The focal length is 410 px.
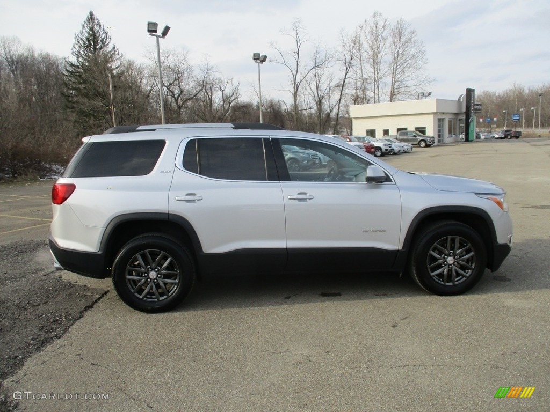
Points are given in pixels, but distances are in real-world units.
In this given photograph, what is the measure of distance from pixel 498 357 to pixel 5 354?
3955mm

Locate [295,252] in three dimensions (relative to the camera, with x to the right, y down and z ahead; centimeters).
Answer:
(20, 47, 419)

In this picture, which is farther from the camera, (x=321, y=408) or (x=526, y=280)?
(x=526, y=280)

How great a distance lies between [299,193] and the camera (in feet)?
13.6

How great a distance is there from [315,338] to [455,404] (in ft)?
4.05

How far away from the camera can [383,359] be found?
10.5 feet

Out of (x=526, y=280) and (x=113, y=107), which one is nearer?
(x=526, y=280)

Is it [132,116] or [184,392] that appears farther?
[132,116]

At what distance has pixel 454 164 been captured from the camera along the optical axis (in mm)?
22141

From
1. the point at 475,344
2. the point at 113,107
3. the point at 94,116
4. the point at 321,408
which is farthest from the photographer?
the point at 94,116

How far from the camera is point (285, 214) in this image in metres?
4.12

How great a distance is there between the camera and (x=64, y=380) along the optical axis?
3051 millimetres

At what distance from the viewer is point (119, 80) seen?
28.8m

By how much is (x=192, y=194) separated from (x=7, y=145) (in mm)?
18623

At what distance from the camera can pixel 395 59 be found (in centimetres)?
6575

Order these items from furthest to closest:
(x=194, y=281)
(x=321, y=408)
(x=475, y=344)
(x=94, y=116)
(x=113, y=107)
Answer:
(x=94, y=116) > (x=113, y=107) > (x=194, y=281) > (x=475, y=344) > (x=321, y=408)

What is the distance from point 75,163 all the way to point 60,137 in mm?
21514

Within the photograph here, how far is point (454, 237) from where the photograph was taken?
4352 mm

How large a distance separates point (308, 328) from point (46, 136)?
887 inches

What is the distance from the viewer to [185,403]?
2.76 m

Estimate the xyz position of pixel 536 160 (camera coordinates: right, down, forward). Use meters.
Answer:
(14.19, -2.46, 22.36)

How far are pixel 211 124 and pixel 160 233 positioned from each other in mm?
1472

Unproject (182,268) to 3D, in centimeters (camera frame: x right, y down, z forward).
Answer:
(-93, 63, 412)
